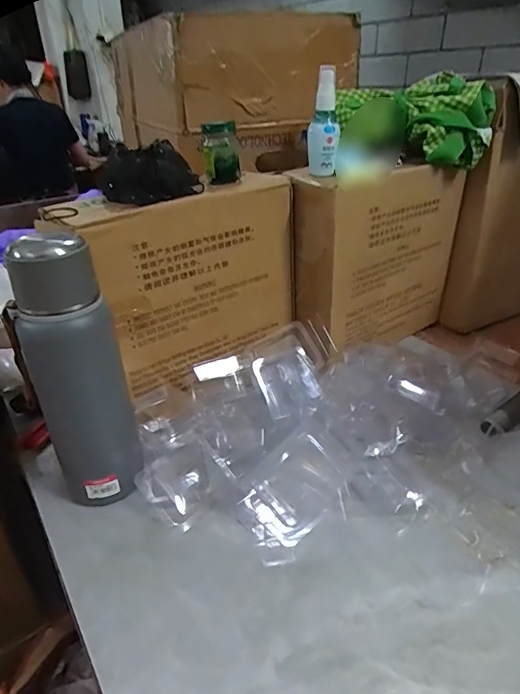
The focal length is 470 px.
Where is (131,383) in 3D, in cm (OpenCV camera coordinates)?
(-15.3, 4.3, 55.6)

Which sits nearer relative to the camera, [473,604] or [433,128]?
[473,604]

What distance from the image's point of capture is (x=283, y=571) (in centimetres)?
42.6

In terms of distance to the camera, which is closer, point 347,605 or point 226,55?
point 347,605

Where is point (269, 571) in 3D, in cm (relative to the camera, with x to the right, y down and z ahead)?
(0.8, 20.4, 42.7)

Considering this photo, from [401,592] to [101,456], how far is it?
0.316 metres

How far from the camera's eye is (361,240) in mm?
619

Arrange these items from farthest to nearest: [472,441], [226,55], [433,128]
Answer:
[226,55] > [433,128] > [472,441]

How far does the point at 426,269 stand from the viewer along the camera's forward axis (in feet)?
2.424

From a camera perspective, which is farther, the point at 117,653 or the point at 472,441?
the point at 472,441

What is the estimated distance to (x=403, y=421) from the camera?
552mm

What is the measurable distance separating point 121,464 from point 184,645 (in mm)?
190

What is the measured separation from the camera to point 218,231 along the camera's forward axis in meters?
0.550

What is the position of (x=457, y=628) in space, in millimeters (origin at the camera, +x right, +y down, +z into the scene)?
(159, 227, 379)

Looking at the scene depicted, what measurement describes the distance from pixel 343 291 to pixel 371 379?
4.95 inches

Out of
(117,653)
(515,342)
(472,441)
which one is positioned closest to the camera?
(117,653)

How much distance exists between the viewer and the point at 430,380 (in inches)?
22.95

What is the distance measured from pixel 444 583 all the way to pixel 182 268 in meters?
0.411

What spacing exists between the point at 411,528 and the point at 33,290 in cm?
41.1

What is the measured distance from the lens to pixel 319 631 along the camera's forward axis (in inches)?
14.87

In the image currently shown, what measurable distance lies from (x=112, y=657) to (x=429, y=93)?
73.6 cm

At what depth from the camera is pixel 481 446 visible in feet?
1.761

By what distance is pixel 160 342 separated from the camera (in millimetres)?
563
